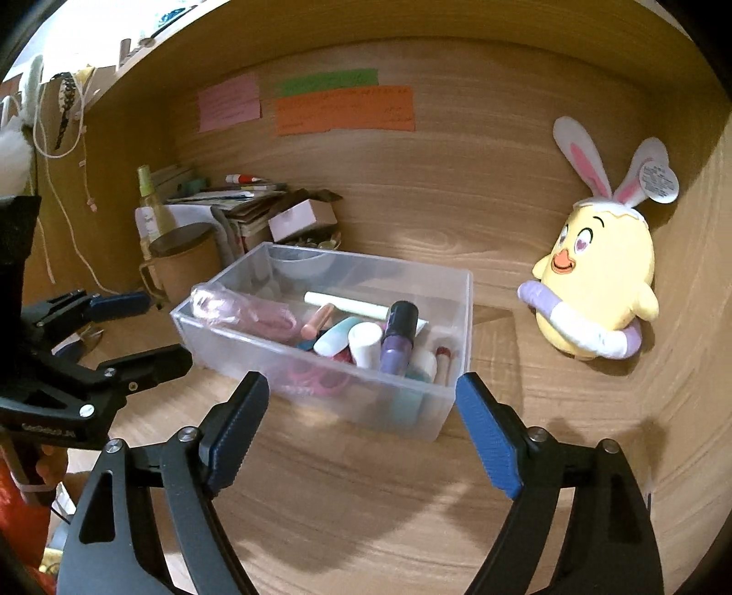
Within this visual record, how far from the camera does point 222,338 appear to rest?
0.209m

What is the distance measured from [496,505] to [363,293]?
26.2 cm

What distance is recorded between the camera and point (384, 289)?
1.049 feet

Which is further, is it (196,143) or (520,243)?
(196,143)

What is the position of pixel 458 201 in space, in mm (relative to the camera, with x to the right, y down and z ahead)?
(128, -137, 341)

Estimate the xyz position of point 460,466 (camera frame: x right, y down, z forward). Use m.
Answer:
(0.076, 0.124, 0.181)

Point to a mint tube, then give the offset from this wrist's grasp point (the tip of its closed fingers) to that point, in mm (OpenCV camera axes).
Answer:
(336, 341), offset (-22, -5, 111)

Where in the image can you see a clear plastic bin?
(462,330)

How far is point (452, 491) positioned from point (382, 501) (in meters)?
0.051

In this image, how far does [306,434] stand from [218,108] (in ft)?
1.680

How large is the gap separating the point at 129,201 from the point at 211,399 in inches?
16.12

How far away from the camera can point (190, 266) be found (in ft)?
0.954

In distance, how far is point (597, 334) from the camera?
184 mm

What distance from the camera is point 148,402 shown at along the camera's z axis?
22.5 centimetres

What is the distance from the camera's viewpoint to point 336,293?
34.9 centimetres

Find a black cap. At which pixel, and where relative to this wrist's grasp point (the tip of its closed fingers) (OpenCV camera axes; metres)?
(398, 339), offset (0.028, -0.010, 0.087)

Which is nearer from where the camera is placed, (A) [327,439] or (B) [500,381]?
(A) [327,439]

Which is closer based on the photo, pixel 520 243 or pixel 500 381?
pixel 500 381

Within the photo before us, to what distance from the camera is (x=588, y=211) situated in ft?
0.685

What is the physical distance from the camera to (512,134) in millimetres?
266
